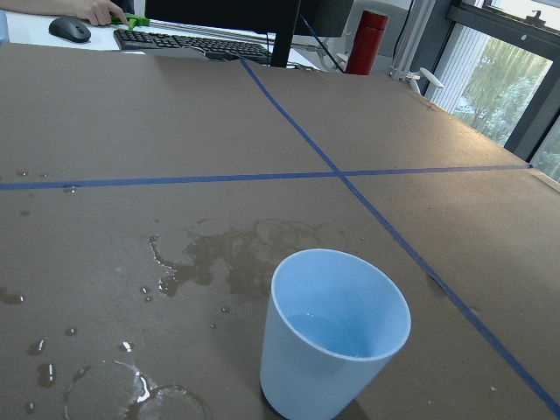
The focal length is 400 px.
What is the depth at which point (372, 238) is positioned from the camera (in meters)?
0.416

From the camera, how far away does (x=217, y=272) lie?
32.9 cm

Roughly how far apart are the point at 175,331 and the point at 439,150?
1.740ft

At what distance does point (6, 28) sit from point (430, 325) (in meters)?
1.031

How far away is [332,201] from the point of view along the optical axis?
45.5 centimetres

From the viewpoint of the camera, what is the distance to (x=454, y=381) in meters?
0.293

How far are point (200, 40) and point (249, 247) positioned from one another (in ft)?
3.124

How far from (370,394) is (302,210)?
0.670 feet

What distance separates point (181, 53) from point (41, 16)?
0.516m

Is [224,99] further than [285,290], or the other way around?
[224,99]

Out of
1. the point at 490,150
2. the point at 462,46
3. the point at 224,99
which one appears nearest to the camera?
the point at 224,99

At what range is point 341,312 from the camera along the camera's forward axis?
0.258 metres

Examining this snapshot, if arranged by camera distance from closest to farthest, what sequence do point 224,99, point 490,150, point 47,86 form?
point 47,86 < point 224,99 < point 490,150

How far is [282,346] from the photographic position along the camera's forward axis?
0.675 feet

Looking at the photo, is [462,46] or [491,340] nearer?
[491,340]

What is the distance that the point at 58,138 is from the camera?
437mm

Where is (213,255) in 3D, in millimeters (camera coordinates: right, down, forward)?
(-57, 40, 344)

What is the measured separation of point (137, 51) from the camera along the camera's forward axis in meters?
1.007

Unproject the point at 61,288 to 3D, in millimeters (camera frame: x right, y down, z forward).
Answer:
(-154, 56, 284)

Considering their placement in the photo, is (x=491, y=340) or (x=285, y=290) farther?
(x=491, y=340)

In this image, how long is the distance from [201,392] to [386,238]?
0.822 feet

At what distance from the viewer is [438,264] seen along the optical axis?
40.4cm

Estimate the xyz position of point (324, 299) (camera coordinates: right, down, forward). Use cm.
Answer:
(2.8, 5.8, 25.8)
